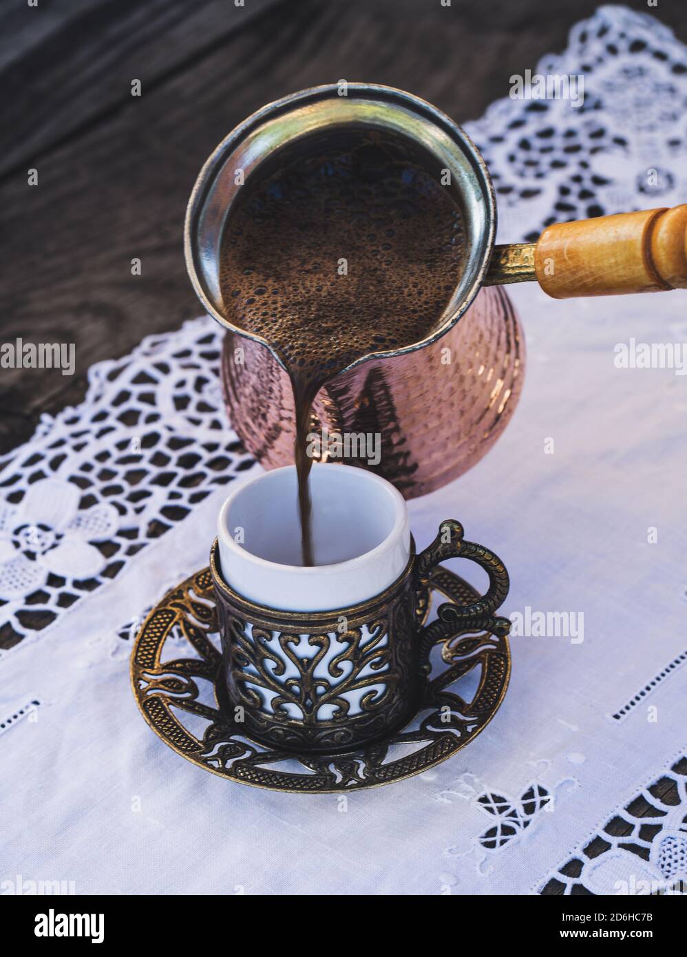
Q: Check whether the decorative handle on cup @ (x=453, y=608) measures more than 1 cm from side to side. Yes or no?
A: yes
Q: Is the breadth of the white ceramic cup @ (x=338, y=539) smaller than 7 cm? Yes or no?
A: yes
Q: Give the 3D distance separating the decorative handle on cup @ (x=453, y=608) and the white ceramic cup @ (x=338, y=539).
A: 4.6 cm
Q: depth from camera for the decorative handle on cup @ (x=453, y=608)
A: 54.8 cm
